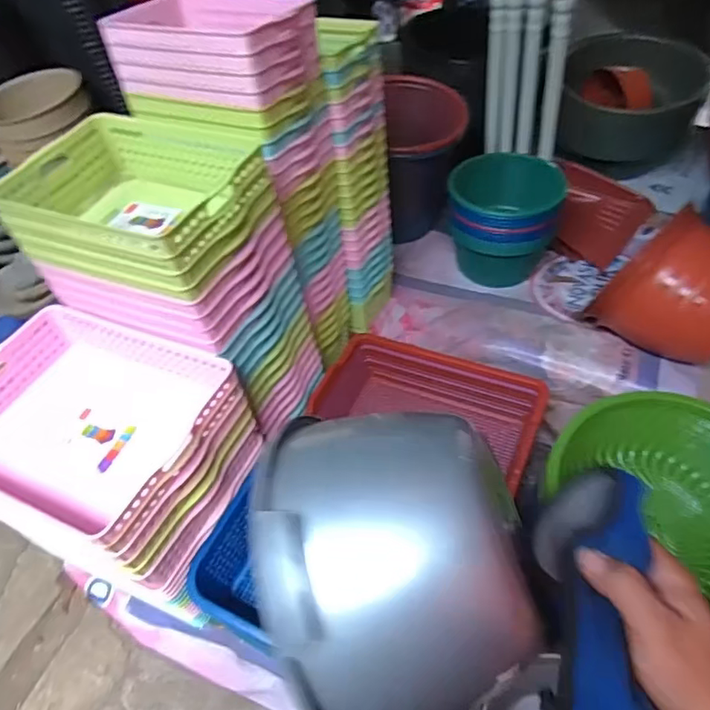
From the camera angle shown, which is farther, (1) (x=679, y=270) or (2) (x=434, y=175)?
(2) (x=434, y=175)

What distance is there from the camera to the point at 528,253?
1.25 metres

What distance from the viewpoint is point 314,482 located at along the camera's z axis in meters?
0.28

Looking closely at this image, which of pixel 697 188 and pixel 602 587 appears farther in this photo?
pixel 697 188

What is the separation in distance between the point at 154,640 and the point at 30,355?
0.50 meters

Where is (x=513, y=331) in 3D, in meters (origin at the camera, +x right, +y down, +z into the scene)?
(0.344, -0.048, 1.167)

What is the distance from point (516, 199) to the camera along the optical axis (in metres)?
1.20

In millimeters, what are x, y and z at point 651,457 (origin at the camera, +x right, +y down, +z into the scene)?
(440, 152, 781)

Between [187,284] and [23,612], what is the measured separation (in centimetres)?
116.0

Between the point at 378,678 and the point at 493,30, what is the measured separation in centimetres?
126.8

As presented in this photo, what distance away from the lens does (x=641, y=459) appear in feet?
2.58

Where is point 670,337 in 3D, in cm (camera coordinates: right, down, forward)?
(59.3, -3.3, 100.1)

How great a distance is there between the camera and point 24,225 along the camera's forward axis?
2.264ft

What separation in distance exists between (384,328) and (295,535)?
986mm

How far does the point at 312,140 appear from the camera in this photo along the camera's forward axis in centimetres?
86.8

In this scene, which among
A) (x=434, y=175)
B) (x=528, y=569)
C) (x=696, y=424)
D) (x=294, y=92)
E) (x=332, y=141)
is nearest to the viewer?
(x=528, y=569)

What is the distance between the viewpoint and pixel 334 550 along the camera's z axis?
26.9 centimetres

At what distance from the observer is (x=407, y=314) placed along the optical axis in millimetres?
1238

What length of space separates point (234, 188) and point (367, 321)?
61.2cm

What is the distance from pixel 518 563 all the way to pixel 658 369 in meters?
0.92

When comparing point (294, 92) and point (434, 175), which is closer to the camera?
point (294, 92)

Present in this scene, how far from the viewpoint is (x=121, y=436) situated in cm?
73.8

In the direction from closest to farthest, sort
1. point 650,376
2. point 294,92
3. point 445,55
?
point 294,92, point 650,376, point 445,55
